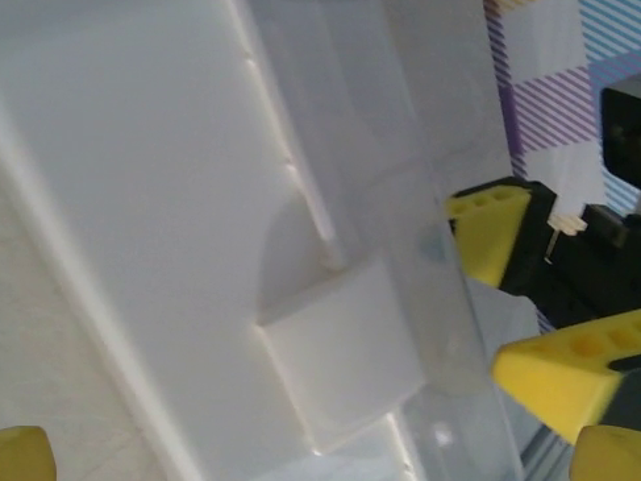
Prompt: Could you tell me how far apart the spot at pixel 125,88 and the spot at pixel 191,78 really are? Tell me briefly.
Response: ~1.7 centimetres

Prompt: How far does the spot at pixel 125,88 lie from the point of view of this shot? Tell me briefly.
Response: Approximately 13.2 centimetres.

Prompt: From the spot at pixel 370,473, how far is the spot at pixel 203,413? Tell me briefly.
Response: They're about 6.5 centimetres apart.

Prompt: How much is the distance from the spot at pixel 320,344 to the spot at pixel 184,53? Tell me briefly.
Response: Around 8.9 centimetres.

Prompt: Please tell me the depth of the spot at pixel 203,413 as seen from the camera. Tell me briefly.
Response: It's roughly 14.2 centimetres from the lens.

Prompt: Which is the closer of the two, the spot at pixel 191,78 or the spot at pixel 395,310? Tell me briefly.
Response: the spot at pixel 191,78

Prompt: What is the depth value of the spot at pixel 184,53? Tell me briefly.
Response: Around 13.8 centimetres.

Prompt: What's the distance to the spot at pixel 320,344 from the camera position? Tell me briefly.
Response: The spot at pixel 320,344 sits about 15.1 centimetres away.

